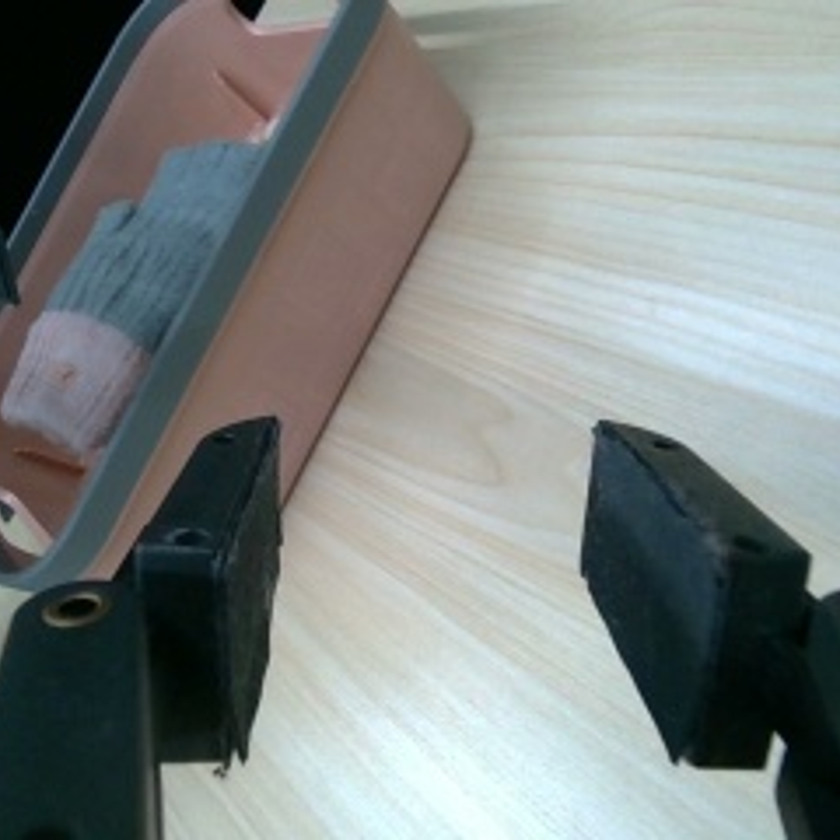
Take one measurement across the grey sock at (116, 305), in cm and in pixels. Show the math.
Actual size ≈ 15.2 cm
Edge pixels: (40, 432), (216, 141)
Size in pixels = sqrt((216 - 40)^2 + (432 - 141)^2) = 340 px
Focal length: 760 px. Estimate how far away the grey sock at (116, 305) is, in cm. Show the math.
Depth = focal length * actual size / size in pixels = 760 * 15.2 / 340 = 34.0 cm
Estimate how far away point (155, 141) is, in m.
0.415
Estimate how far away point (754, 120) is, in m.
0.246
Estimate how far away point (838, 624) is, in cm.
6.5
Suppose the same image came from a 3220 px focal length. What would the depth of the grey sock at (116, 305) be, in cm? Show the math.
Depth = focal length * actual size / size in pixels = 3220 * 15.2 / 340 = 144.0 cm
